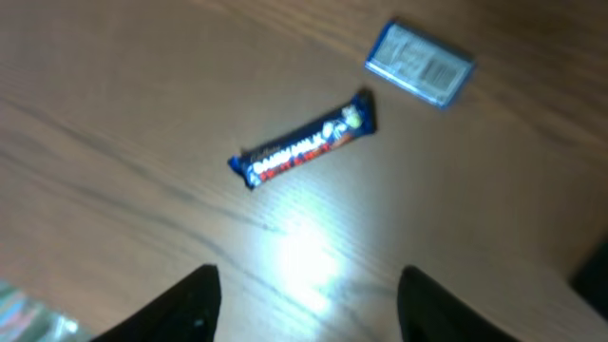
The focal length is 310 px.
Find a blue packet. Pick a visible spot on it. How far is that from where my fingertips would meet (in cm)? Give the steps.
Where the fingertips would meet: at (302, 280), depth ≈ 9.5 cm
Blue packet: at (421, 65), depth ≈ 24.1 cm
Ahead = object depth - fingertip depth = 24.1 - 9.5 = 14.6 cm
Right of the fingertips ≈ 9.1 cm
Down from the fingertips ≈ -11.7 cm
Distance = √(ahead² + right² + down²) = √(14.6² + 9.1² + (-11.7)²) = 20.8 cm
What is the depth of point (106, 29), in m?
0.325
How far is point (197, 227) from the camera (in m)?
0.347
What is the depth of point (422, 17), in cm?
25.4
